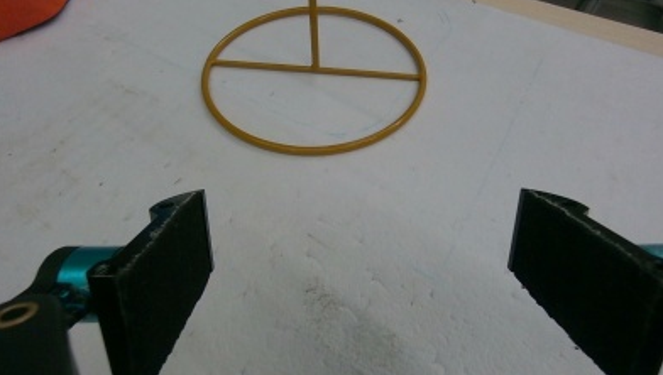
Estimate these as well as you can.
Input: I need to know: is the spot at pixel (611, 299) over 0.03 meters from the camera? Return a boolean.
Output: True
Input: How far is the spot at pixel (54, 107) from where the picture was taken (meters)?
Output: 0.242 meters
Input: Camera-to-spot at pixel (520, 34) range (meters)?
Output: 0.291 meters
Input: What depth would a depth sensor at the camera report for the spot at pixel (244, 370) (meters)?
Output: 0.152 meters
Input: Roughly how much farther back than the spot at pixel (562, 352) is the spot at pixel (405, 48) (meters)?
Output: 0.122 meters
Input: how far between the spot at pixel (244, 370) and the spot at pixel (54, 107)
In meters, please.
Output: 0.220 meters
